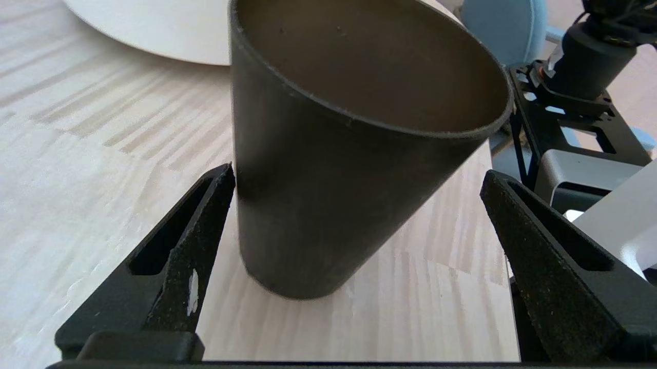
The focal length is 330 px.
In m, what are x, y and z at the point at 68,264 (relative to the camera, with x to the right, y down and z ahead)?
(-0.120, 0.036, 0.153)

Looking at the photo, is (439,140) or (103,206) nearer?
(439,140)

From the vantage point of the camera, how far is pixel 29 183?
0.172 meters

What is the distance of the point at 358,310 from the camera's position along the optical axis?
0.172m

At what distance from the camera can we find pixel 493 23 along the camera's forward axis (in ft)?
2.490

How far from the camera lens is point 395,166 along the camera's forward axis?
0.265 feet

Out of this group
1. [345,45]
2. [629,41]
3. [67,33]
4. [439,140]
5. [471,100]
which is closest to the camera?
[439,140]

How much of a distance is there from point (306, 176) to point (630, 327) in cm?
7.6

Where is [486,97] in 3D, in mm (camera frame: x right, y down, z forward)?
(48, -27, 103)

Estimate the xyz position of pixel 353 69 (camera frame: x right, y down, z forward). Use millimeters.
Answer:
(10, -48, 137)

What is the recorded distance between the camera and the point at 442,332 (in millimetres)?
174

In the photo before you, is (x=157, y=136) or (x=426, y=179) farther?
(x=157, y=136)

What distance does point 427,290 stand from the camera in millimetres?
188

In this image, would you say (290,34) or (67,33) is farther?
(67,33)

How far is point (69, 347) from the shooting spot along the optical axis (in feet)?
0.203

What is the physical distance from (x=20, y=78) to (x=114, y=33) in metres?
0.064

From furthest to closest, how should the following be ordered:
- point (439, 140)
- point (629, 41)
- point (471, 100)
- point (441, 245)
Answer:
point (629, 41), point (441, 245), point (471, 100), point (439, 140)

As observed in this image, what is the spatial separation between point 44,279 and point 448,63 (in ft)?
0.623

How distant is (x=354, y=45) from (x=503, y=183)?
0.076m

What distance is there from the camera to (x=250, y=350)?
5.83 inches

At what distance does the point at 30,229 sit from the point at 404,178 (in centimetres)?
17.9

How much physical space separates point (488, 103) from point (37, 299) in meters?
0.192

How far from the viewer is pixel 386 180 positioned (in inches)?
3.37
